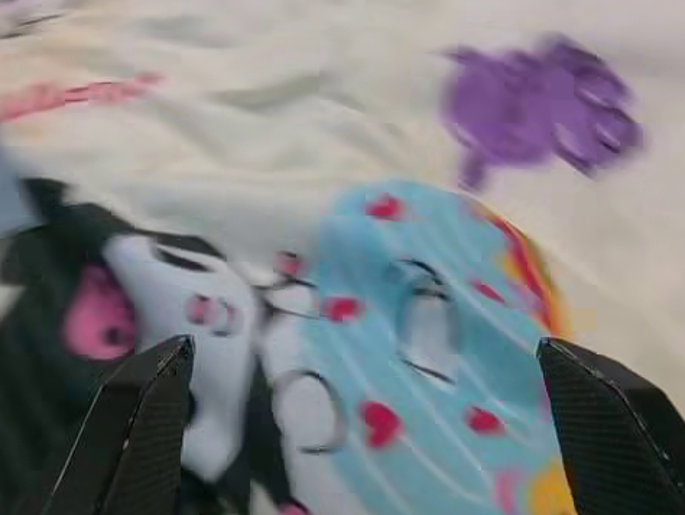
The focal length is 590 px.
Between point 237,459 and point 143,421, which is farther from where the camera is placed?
point 237,459

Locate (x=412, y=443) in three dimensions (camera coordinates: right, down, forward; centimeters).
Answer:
(2.1, 5.6, 17.7)

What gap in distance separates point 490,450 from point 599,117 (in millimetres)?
212

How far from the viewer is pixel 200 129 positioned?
1.032 feet

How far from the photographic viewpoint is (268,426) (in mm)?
181

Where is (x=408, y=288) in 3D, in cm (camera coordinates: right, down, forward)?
(2.3, 1.1, 20.8)

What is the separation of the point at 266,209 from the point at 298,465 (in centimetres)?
10.6

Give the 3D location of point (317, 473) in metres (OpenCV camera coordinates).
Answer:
(-0.008, 0.065, 0.174)

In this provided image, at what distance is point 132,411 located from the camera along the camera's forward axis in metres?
0.08

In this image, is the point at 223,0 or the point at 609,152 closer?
the point at 609,152

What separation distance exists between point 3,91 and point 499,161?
0.922ft

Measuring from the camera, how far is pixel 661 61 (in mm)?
342

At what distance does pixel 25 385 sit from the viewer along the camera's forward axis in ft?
0.70

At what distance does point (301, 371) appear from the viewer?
188 mm

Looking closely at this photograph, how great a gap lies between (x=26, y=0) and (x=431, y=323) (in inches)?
15.02

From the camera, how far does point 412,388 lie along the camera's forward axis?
189mm

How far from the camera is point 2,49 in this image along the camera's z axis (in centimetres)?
36.7

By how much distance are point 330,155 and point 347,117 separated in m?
0.03

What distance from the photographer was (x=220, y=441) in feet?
0.60

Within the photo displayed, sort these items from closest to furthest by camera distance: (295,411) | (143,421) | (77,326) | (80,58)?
1. (143,421)
2. (295,411)
3. (77,326)
4. (80,58)

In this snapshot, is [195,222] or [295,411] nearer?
[295,411]

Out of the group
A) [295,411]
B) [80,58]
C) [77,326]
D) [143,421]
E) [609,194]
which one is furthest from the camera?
[80,58]

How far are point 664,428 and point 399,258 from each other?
13.7cm
